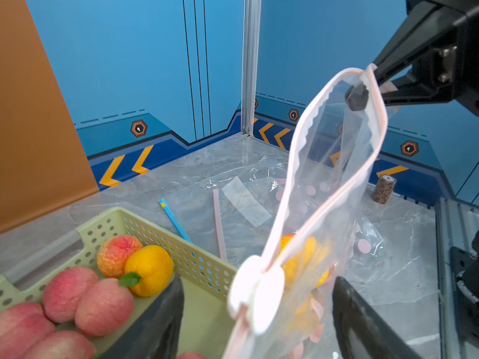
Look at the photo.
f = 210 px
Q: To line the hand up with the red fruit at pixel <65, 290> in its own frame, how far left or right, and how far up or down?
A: left: 0.254 m, down: 0.163 m
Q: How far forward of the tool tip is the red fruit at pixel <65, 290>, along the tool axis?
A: 0.112 m
